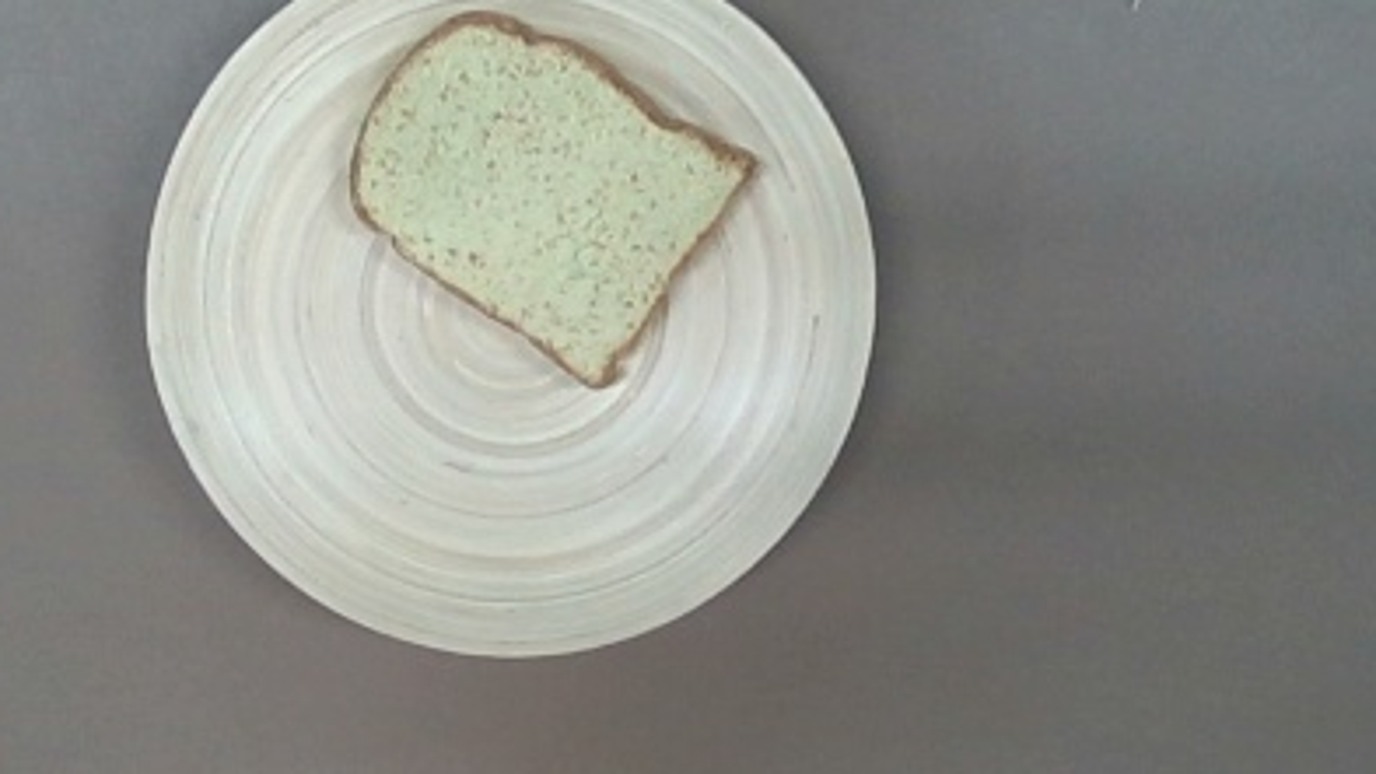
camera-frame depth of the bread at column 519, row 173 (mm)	548
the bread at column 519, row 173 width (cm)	13.9
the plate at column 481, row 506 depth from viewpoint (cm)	60.5
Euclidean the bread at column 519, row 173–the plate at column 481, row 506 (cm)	14.9
